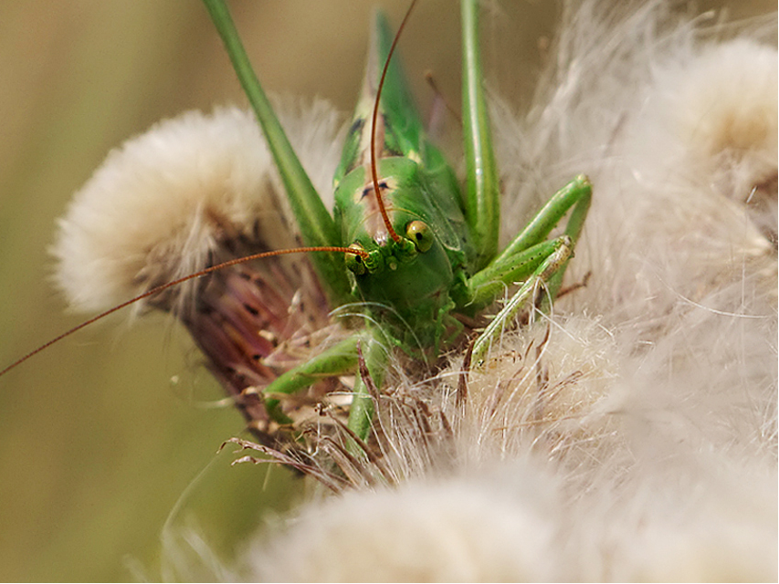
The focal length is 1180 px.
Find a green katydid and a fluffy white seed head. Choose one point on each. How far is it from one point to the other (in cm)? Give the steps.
Green katydid: pixel (383, 224), depth ≈ 7.6 cm
Fluffy white seed head: pixel (184, 201), depth ≈ 8.8 cm
Offset across the image ≈ 1.4 cm
Depth offset = 8.8 - 7.6 = 1.2 cm
Distance = sqrt(offset across the image^2 + depth offset^2) = sqrt(1.4^2 + 1.2^2) = 1.8 cm
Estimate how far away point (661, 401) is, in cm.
7.1
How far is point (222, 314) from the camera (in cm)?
8.9
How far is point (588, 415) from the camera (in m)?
0.070
